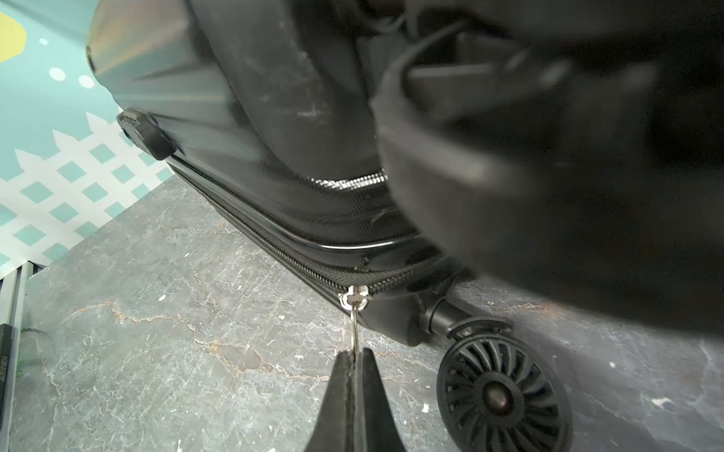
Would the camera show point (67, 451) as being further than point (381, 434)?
Yes

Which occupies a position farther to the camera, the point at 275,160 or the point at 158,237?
the point at 158,237

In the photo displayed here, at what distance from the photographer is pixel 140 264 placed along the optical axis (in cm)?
37.0

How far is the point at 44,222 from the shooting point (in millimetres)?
496

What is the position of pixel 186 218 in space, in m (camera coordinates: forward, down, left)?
(0.420, -0.011, 0.281)

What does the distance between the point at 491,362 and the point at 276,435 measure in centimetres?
14.3

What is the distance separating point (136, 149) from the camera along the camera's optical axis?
570 millimetres

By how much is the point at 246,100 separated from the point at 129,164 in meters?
0.69

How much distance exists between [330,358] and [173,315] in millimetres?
198

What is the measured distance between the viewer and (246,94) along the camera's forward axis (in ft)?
0.24

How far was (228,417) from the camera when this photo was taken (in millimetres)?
194

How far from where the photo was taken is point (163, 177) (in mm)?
614

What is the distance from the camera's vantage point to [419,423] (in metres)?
0.16

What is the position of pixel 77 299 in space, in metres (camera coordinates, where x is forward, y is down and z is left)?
(0.361, 0.095, 0.397)

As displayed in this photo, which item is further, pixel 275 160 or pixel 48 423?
pixel 48 423

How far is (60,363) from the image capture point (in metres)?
0.28

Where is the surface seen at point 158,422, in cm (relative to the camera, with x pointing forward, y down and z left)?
(20.8, 14.4, 16.1)

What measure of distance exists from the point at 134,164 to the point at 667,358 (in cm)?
81.1

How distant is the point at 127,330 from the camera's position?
28.8 cm

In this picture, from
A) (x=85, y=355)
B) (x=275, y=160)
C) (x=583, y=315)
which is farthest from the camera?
(x=85, y=355)

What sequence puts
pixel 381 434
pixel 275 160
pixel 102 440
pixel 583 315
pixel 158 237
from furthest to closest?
pixel 158 237 → pixel 102 440 → pixel 583 315 → pixel 275 160 → pixel 381 434

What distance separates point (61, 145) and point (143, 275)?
374 millimetres

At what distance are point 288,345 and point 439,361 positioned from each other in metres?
0.12
